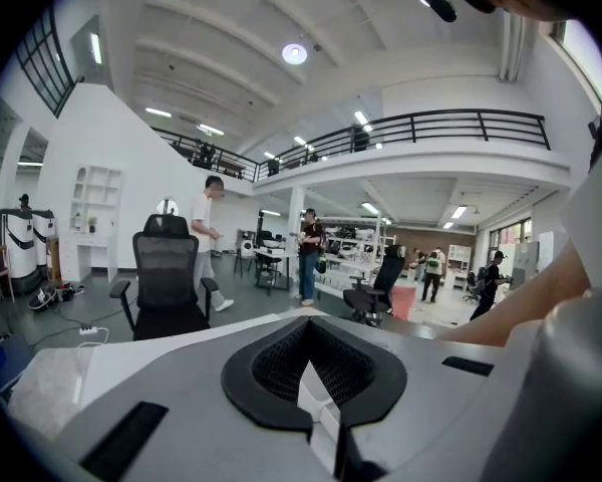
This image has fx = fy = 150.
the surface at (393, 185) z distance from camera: 3067 millimetres.
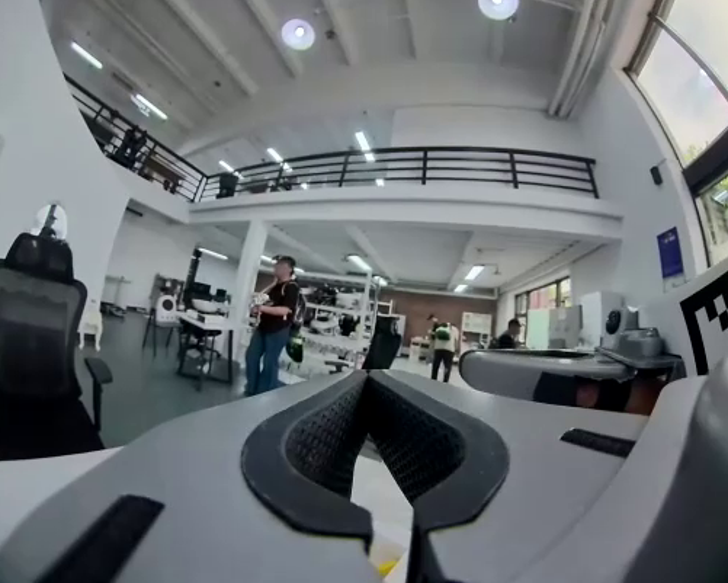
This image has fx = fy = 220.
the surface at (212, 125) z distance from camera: 4241 millimetres.
